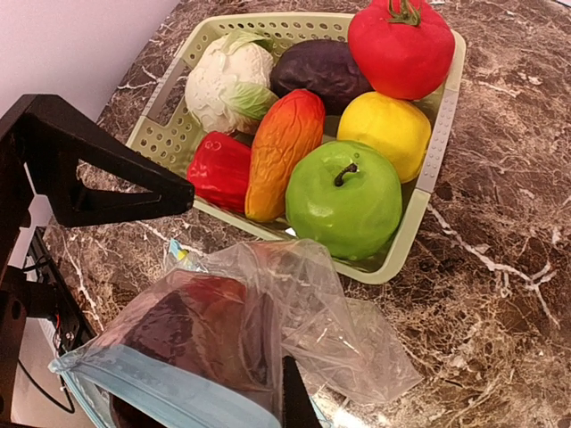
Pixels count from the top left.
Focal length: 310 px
point-to-point distance pixel 77,251–pixel 277,33 (mm):
448
pixel 251,194 depth (mm):
215
pixel 77,251 depth value (mm):
436
dist pixel 148,194 to pixel 99,88 (mm):
541
further back: pixel 148,194 or pixel 415,311:
pixel 415,311
